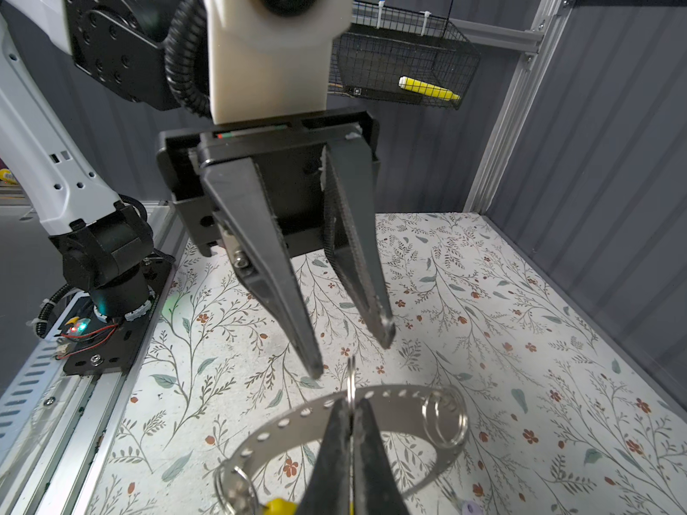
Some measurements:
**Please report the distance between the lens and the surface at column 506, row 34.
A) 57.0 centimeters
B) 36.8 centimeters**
A

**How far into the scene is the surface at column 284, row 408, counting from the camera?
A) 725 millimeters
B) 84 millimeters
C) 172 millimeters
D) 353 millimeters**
D

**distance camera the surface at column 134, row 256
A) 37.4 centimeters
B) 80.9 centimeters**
A

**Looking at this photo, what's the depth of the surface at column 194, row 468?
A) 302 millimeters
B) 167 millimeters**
A

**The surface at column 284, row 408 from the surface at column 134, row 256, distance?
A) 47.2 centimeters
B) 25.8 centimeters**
B

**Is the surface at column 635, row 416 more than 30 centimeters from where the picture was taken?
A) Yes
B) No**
A

